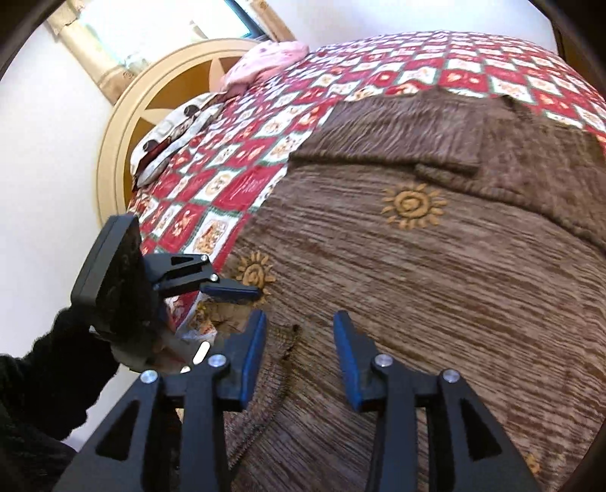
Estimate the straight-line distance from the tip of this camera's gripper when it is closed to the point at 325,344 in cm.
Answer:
4.5

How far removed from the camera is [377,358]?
0.076 metres

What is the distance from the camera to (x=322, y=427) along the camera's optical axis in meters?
0.127

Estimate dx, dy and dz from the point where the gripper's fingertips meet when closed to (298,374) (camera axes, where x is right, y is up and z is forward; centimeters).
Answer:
(0.1, -5.0, 3.1)

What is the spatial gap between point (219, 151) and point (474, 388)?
2.024 ft

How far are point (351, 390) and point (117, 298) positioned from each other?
171mm

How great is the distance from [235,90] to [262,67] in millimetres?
205

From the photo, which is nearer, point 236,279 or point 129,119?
point 236,279

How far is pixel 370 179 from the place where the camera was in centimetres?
20.9

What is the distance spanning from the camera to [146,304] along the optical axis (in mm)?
179

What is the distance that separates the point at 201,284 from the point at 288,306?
3.51 inches

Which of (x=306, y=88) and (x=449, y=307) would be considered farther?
(x=306, y=88)

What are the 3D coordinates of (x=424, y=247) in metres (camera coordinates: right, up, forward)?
(0.094, 0.008, 0.151)

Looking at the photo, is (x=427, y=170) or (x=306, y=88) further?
(x=306, y=88)

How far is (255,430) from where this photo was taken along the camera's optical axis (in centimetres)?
14.4

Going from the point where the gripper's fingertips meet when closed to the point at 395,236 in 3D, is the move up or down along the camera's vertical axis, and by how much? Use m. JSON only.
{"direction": "up", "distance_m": 0.054}

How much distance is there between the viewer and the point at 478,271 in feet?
0.396

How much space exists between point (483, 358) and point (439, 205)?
122 mm

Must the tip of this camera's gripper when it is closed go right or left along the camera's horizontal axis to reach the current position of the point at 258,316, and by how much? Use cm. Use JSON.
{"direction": "left", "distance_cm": 1.9}

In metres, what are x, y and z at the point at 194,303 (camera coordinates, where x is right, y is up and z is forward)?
(-0.127, -0.056, 0.265)

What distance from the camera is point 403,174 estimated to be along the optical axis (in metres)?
0.192

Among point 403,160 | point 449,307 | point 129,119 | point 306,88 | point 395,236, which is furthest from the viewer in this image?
point 129,119

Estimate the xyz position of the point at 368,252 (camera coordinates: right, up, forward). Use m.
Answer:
(0.056, 0.005, 0.175)

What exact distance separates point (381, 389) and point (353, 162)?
224 millimetres

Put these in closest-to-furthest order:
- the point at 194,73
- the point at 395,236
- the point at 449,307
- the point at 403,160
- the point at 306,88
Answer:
the point at 449,307
the point at 395,236
the point at 403,160
the point at 306,88
the point at 194,73

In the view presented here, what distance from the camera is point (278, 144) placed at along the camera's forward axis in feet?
1.244

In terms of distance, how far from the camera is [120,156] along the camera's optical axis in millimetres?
914
